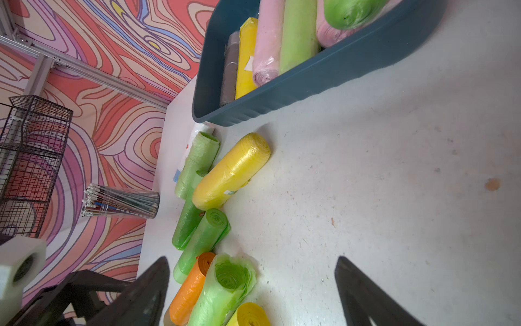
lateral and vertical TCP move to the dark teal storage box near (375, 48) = Right: 3.8 inches; up: 3.9 inches
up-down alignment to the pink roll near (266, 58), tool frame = Up: 3.8 inches
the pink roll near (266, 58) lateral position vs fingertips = Right: 0.7 inches
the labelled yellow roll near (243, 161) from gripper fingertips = 6.9 inches
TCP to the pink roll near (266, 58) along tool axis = 8.5 inches
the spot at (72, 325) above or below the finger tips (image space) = Below
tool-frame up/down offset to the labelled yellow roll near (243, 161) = Down: 1.0 inches
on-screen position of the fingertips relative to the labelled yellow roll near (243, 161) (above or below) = Below
